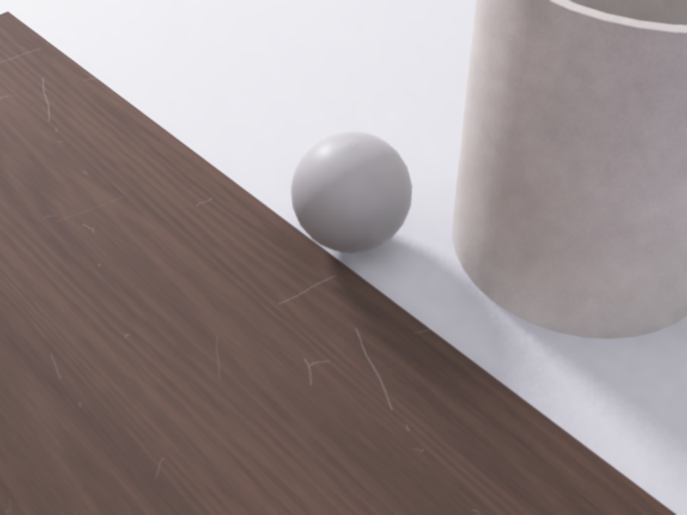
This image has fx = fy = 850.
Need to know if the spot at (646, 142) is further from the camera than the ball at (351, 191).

nope

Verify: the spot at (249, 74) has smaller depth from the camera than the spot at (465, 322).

nope

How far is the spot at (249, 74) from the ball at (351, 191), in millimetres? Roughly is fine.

127 mm

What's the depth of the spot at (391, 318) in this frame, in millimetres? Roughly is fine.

268 mm

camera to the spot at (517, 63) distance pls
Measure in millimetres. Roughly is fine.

215 mm

